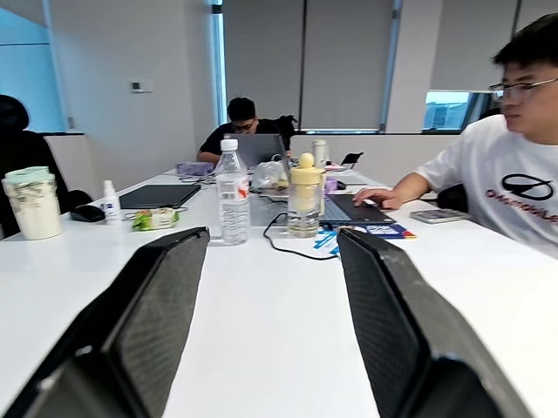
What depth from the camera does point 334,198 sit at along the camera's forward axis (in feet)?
3.249

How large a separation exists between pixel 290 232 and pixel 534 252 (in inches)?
21.76

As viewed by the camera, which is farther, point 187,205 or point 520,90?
point 187,205

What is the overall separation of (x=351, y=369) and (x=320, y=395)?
50mm

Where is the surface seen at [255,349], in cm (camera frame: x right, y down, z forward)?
(-3.1, 15.3, 31.7)

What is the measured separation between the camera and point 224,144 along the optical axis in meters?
0.554

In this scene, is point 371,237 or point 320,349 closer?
point 371,237

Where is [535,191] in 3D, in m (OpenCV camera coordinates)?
(0.687, -0.085, 0.705)

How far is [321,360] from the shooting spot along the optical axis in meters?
0.302

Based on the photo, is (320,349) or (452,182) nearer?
(320,349)

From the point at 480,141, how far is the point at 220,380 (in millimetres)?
985

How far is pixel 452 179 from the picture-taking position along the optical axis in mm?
937

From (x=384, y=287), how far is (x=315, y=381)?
263 millimetres

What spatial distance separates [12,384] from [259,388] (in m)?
0.260

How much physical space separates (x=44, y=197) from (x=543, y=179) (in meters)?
1.247

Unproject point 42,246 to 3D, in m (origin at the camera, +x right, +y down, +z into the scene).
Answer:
(-0.543, 0.053, 0.599)

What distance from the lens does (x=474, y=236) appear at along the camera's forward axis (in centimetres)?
67.4

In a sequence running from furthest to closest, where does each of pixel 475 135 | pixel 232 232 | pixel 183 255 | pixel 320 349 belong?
pixel 475 135 > pixel 232 232 > pixel 320 349 > pixel 183 255

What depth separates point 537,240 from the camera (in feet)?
2.339

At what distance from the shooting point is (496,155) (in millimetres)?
787

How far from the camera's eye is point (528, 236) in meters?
0.727

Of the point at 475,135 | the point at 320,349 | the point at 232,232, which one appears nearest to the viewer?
the point at 320,349

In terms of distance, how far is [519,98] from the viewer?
64.1 cm
